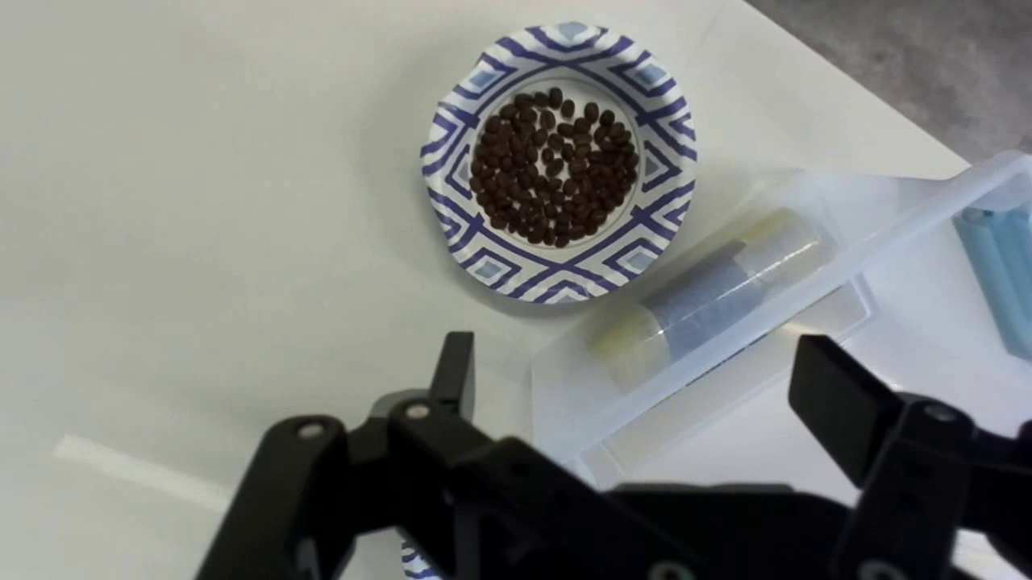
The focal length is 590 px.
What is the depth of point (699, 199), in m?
0.363
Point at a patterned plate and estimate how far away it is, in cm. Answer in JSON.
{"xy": [575, 57], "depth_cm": 30.9}
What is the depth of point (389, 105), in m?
0.328
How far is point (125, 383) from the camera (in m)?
0.365
